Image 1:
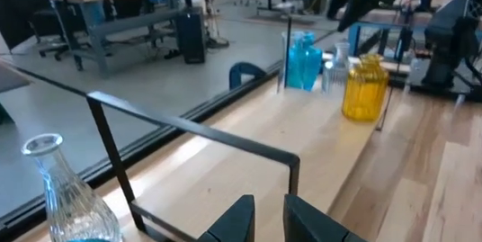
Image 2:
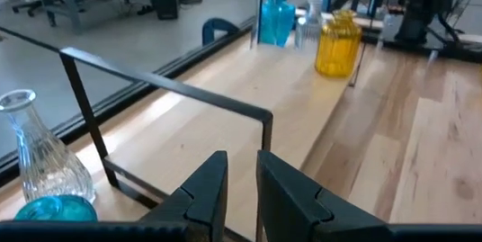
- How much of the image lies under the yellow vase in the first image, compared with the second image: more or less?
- less
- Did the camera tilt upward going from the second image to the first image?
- yes
